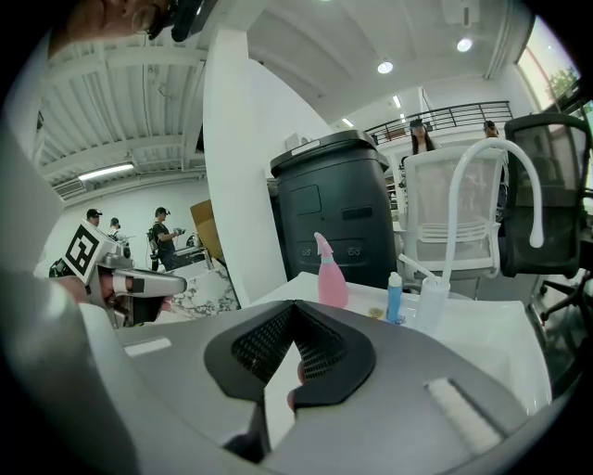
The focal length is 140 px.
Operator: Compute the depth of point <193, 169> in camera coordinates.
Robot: 283cm
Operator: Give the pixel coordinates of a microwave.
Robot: No microwave in this image
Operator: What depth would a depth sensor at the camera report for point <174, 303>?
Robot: 59cm
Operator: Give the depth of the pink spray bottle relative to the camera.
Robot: 35cm
